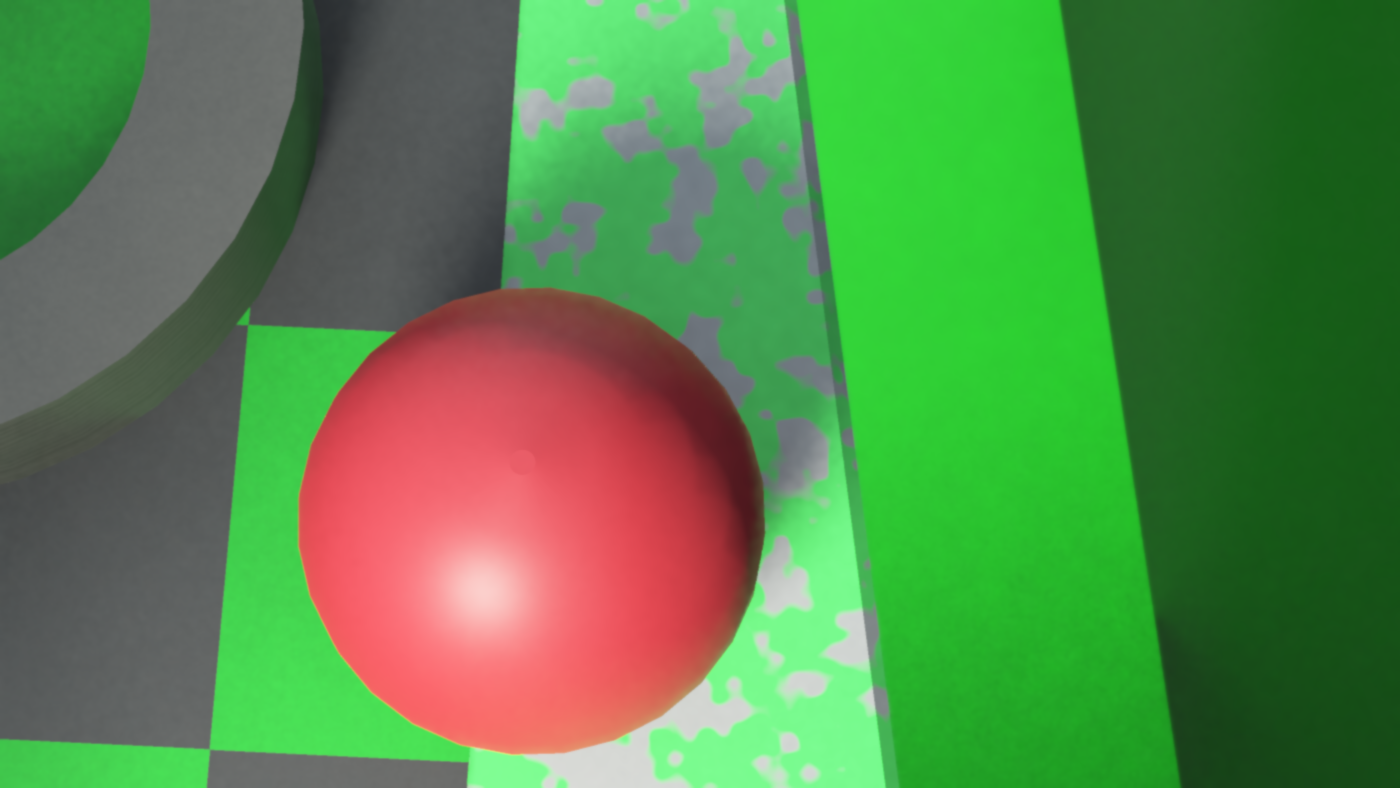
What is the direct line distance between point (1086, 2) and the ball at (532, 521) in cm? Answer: Roughly 84.6 cm.
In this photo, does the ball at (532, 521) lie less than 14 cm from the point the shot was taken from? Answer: No.
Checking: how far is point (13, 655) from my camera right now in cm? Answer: Roughly 40.0 cm.
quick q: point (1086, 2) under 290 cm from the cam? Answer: Yes.
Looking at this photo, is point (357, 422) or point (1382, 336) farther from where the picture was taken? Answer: Point (1382, 336).
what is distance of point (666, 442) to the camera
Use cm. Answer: Roughly 35.6 cm.
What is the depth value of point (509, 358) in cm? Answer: Roughly 35.6 cm.
